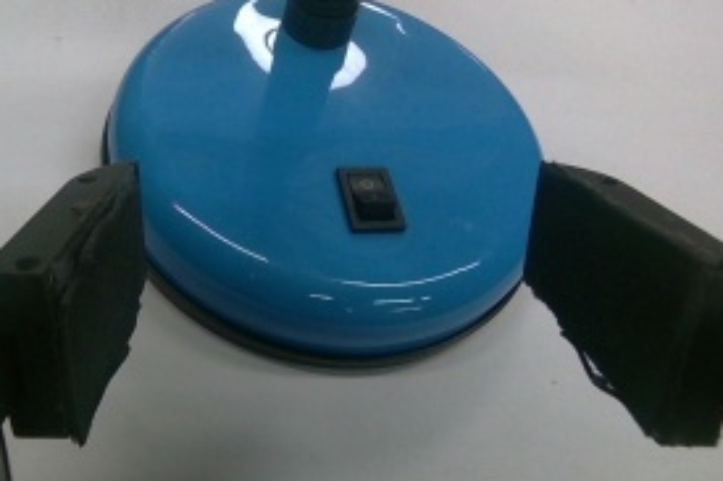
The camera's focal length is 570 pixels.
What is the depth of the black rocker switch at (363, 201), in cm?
15.6
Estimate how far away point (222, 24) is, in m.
0.189
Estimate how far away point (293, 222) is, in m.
0.147
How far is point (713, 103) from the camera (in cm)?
25.1
